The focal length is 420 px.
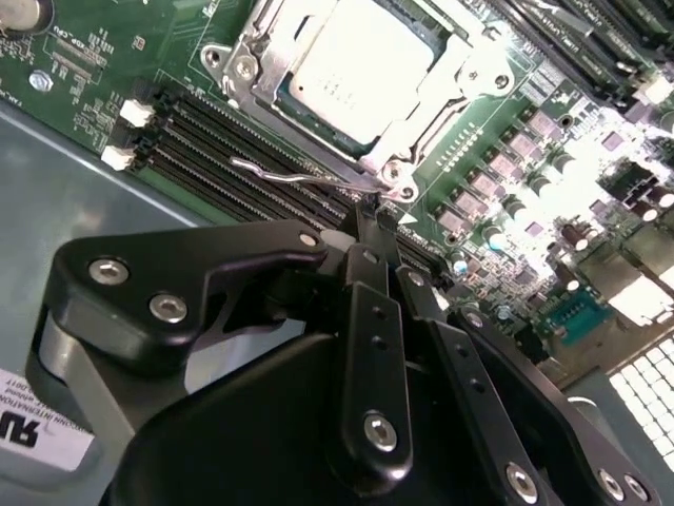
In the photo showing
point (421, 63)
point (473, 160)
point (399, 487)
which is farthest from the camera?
point (473, 160)

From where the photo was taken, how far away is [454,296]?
18.8 centimetres

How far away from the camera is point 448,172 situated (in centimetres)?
17.7

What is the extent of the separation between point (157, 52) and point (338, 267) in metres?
0.11

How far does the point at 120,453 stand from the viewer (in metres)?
0.06

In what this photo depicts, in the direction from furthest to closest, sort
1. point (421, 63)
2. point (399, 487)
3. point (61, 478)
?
point (421, 63) → point (61, 478) → point (399, 487)

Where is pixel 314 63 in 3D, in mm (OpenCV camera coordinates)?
(-8, -67, 149)

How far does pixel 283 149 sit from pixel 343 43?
1.85 inches

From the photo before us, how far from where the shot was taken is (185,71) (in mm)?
159

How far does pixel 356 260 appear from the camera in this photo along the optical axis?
0.379 ft

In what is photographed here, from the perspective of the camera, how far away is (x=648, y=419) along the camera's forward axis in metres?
0.16

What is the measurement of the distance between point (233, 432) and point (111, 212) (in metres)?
0.15

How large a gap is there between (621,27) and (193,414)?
18.0 centimetres

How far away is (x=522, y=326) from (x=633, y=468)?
0.14 meters

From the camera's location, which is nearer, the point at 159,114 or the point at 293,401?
the point at 293,401

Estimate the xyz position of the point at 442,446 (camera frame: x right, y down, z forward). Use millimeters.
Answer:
(19, 35, 74)

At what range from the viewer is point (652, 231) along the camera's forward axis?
0.18 meters

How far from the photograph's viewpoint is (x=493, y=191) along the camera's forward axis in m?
0.17

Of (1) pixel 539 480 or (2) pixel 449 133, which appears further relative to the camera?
(2) pixel 449 133

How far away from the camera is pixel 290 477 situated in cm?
5.9

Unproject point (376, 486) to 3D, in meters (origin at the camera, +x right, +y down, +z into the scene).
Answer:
(0.006, 0.034, 0.059)

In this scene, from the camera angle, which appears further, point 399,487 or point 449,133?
point 449,133

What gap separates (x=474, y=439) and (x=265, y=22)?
0.14 meters
